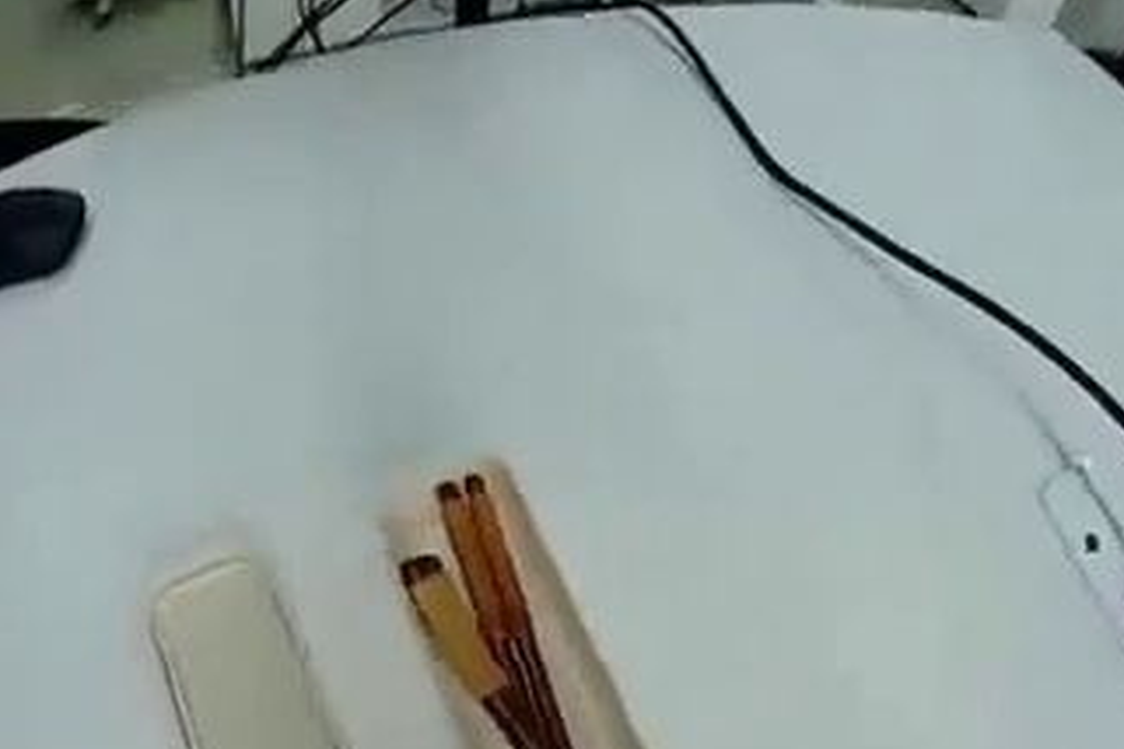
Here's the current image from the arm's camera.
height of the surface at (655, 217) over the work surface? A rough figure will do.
0 inches
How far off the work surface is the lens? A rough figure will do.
10 inches
